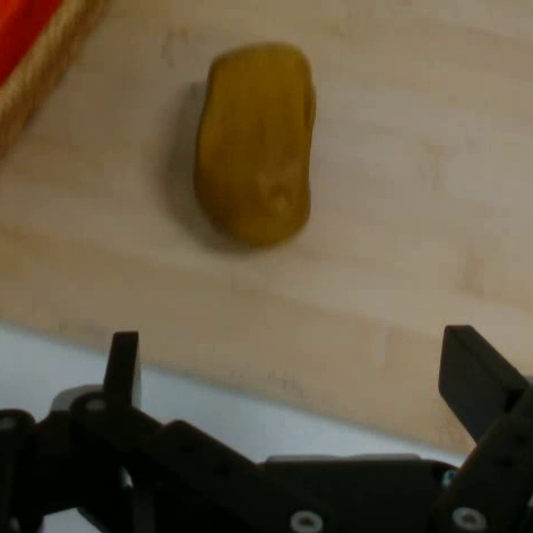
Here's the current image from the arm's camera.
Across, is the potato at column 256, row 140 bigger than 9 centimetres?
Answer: Nope.
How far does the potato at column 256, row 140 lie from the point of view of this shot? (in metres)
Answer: Approx. 0.288 metres.
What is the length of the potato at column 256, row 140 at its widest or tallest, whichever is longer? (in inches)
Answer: Approx. 3.6 inches.
